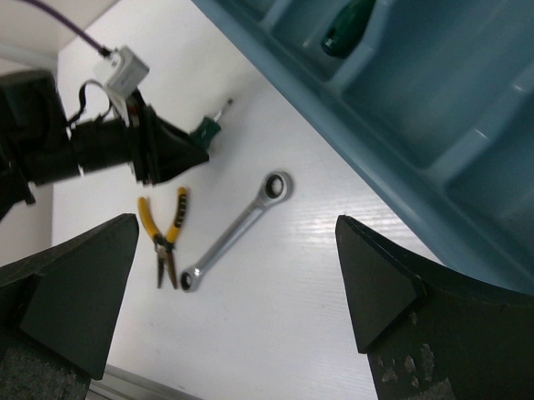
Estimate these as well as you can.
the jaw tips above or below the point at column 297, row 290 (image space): Above
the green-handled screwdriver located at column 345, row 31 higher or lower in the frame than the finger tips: Higher
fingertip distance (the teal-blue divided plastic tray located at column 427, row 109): 240 millimeters
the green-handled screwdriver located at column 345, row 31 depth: 356 millimeters
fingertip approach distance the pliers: 191 millimeters
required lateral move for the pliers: Left
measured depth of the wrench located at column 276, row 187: 426 millimeters
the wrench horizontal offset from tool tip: Right by 37 millimeters
